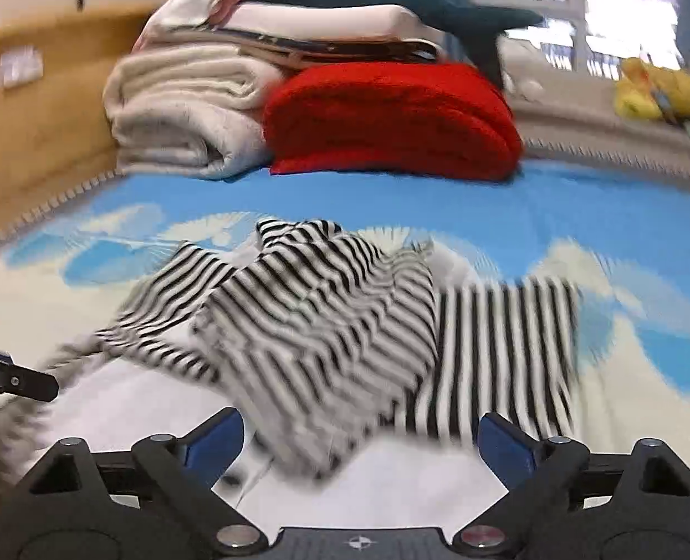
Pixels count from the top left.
[INFO] the spot at pixel (82,498) range from camera: 0.055 meters
[INFO] depth reading for the spot at pixel (76,400): 0.329 meters
[INFO] farther target (the spot at pixel (607,111), the spot at pixel (561,270)): the spot at pixel (607,111)
[INFO] the spot at pixel (242,122) depth from viewpoint: 0.963 meters
[INFO] real distance the spot at pixel (607,111) to the spot at pixel (76,400): 1.515 meters
[INFO] the spot at pixel (555,95) depth from viewpoint: 1.187 meters
